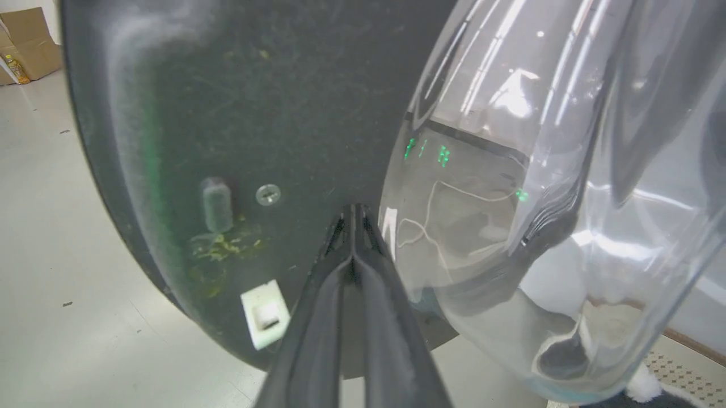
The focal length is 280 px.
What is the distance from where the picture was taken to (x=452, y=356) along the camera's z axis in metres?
0.55

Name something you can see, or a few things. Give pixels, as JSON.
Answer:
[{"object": "washing machine door", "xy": [244, 102]}]
